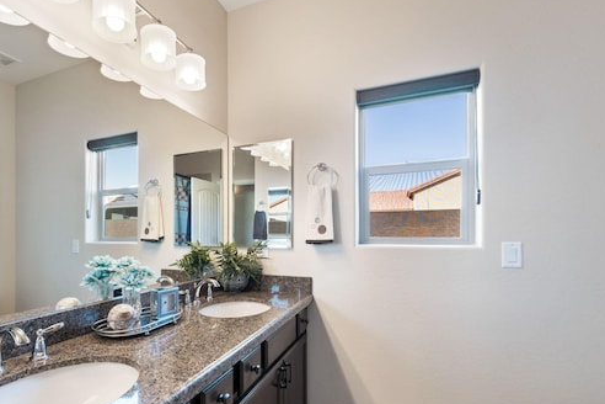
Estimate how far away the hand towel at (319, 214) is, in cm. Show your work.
Endpoints: (320, 185), (319, 243)
Real span ≈ 32.6 cm
Span in pixels = √((320 - 319)² + (243 - 185)²) = 58 px
Focal length ≈ 320 px
Depth = focal length × real span / span in pixels = 320 × 32.6 / 58 = 179.9 cm
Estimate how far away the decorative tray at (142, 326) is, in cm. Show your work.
Endpoints: (92, 330), (180, 319)
Real span ≈ 33.0 cm
Span in pixels = √((180 - 92)² + (330 - 319)²) = 89 px
Depth = focal length × real span / span in pixels = 320 × 33.0 / 89 = 118.7 cm
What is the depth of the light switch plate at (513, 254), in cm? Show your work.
Endpoints: (511, 241), (511, 268)
Real span ≈ 12.5 cm
Span in pixels = 268 - 241 = 27 px
Depth = focal length × real span / span in pixels = 320 × 12.5 / 27 = 148.1 cm
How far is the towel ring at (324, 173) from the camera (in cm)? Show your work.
Endpoints: (307, 176), (338, 176)
Real span ≈ 18.5 cm
Span in pixels = 338 - 307 = 31 px
Depth = focal length × real span / span in pixels = 320 × 18.5 / 31 = 191.0 cm
